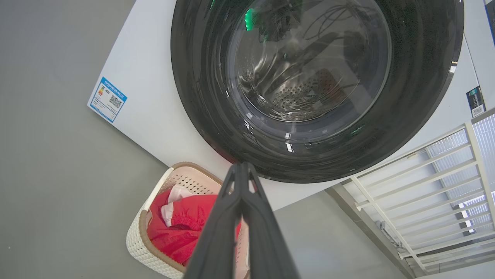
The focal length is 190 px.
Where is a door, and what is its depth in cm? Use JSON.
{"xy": [201, 109], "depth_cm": 37.8}
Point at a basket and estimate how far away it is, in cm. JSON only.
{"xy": [140, 242], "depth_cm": 30.7}
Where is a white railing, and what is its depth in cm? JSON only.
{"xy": [437, 174], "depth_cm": 126.0}
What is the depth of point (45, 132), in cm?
38.9
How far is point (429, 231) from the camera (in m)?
1.48
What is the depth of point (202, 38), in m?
0.32
